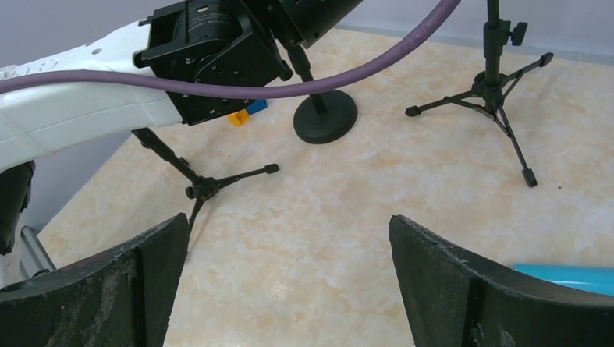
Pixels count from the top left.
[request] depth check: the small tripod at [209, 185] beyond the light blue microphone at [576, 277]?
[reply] Yes
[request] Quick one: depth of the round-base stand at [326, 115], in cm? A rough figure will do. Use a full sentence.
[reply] Seen from the camera, the round-base stand at [326, 115] lies at a depth of 56 cm.
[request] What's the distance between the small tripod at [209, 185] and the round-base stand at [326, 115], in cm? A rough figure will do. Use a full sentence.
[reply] In the real scene, the small tripod at [209, 185] and the round-base stand at [326, 115] are separated by 22 cm, point to point.
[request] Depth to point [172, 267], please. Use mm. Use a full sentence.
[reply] The depth of point [172, 267] is 125 mm.
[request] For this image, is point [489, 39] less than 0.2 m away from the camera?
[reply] No
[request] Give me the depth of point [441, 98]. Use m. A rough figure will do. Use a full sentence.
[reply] In camera coordinates, point [441, 98] has a depth of 0.52 m.
